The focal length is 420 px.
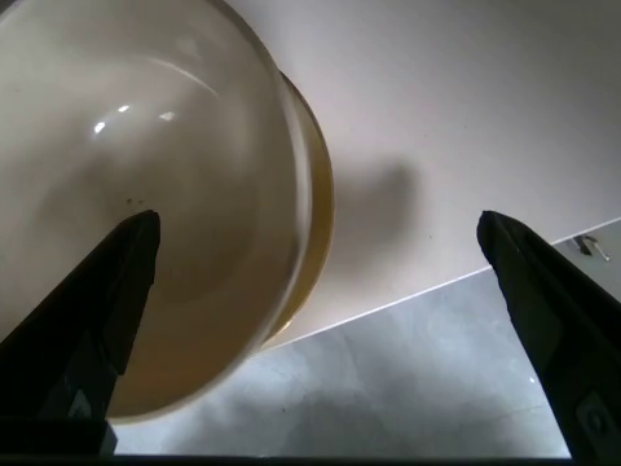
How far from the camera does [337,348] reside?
59.5 centimetres

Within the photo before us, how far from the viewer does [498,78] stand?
0.610ft

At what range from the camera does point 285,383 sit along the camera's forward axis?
620mm

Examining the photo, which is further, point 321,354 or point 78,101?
point 321,354

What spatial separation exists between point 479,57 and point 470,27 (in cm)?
1.4

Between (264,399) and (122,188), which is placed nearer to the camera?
(122,188)

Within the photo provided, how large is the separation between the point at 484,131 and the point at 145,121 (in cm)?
14.3

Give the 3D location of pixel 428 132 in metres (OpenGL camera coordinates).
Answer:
(0.053, 0.045, -0.194)

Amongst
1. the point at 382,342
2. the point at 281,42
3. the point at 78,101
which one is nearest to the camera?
the point at 78,101

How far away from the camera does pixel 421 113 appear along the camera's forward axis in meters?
0.195

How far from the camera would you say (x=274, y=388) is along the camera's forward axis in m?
0.625

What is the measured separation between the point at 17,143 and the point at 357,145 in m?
0.142

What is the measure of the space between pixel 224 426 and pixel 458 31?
635 mm

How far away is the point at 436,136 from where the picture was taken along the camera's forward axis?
0.633ft

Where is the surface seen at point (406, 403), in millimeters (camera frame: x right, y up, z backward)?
(130, -230, -578)

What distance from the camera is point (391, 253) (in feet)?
0.644

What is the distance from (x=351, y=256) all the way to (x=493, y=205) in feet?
0.215

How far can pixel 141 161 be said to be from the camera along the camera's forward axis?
171mm

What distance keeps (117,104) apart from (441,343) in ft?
1.655

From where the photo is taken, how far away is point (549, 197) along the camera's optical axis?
0.588 feet

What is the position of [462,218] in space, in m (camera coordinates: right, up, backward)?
(0.066, 0.006, -0.188)

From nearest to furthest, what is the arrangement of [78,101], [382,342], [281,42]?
[78,101] < [281,42] < [382,342]

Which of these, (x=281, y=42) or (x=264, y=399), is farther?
(x=264, y=399)
